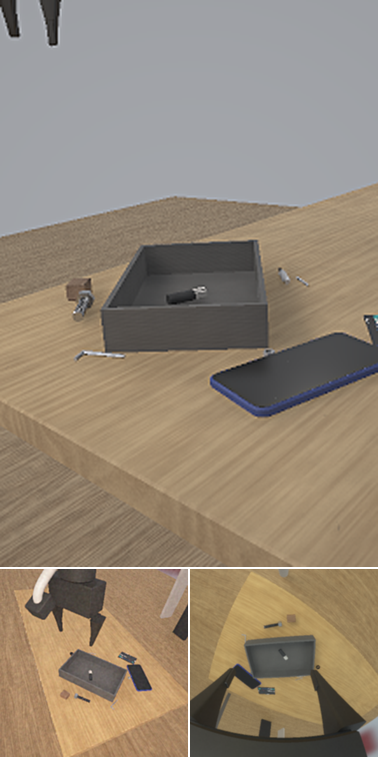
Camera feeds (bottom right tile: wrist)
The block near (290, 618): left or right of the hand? Right
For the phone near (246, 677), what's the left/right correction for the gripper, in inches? 5.9 inches to the left
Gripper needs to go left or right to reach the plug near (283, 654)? Right
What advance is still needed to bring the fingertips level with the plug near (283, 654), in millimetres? 273 millimetres
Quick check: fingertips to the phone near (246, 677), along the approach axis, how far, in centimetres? 28.3 centimetres
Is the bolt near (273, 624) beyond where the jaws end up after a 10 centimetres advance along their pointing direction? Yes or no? Yes
